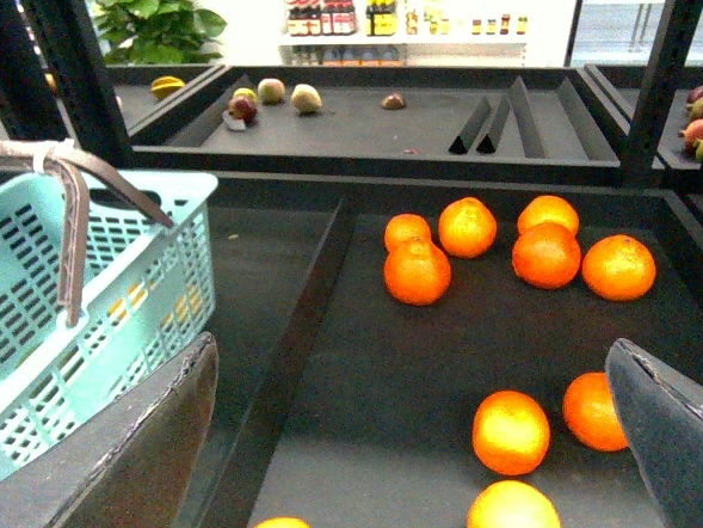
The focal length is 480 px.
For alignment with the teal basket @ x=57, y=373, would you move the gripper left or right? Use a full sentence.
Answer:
To reach the teal basket @ x=57, y=373, the hand has to go left.
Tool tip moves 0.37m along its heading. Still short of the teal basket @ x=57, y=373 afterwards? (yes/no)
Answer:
No.
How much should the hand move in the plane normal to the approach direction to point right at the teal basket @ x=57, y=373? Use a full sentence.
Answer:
The in-plane displacement from the gripper axis to the teal basket @ x=57, y=373 amounts to 0.250m to the left and 0.195m down.
